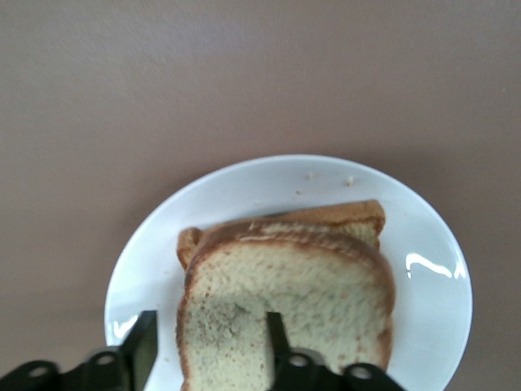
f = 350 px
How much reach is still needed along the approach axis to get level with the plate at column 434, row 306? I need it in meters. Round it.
0.05m.
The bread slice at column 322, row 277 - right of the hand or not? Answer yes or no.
Yes.
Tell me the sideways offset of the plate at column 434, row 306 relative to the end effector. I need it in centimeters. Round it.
14cm to the right.
